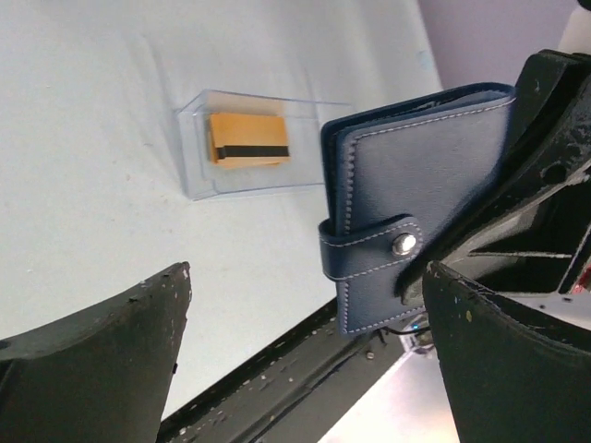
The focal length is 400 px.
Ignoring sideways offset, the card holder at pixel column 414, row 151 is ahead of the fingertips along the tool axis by 2.7 cm.
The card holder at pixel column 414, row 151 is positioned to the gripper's right.
